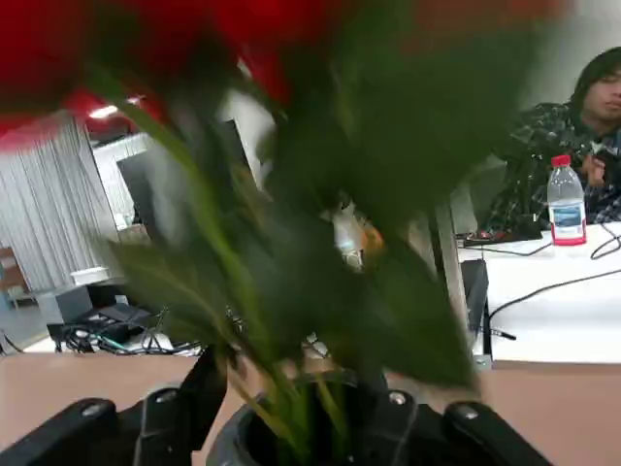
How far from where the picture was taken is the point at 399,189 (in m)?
0.100

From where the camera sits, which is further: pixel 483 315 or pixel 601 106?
pixel 601 106

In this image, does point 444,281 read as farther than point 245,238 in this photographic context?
Yes

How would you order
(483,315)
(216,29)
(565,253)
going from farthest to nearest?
(565,253)
(483,315)
(216,29)

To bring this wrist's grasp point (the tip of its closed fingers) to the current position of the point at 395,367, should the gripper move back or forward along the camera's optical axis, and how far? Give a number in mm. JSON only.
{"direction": "back", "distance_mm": 43}

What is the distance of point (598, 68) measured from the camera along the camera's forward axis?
142.6 cm

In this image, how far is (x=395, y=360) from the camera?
0.112 metres

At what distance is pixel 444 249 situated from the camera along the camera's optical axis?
0.452 m

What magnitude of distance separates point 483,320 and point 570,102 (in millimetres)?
1364

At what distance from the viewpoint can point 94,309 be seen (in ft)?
3.597

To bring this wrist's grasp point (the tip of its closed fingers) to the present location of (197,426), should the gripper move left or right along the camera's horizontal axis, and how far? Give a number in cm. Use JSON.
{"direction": "left", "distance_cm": 2.7}

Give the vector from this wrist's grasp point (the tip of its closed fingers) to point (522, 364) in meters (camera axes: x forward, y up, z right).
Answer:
(0.323, -0.112, 0.278)

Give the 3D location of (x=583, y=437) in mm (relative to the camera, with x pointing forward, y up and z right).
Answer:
(355, -189, 257)

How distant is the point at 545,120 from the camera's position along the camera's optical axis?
1574mm

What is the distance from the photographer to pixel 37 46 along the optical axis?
0.086 m

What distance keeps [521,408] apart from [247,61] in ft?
1.502

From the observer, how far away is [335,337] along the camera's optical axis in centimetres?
11.4

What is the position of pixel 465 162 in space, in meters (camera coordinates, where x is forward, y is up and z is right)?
(0.096, 0.019, 0.039)

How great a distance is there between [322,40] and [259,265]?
62 mm

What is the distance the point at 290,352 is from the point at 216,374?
3.1 centimetres

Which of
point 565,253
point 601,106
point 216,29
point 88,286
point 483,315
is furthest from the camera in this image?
point 601,106

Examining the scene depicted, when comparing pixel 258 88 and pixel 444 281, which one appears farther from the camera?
pixel 444 281

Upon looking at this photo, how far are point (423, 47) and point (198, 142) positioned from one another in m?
0.063

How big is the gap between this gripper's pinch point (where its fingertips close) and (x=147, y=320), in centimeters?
90.9

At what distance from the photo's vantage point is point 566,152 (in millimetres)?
1547

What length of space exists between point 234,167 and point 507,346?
55.9 centimetres

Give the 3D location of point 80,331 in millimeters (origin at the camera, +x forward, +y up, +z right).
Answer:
(954, -239, -593)
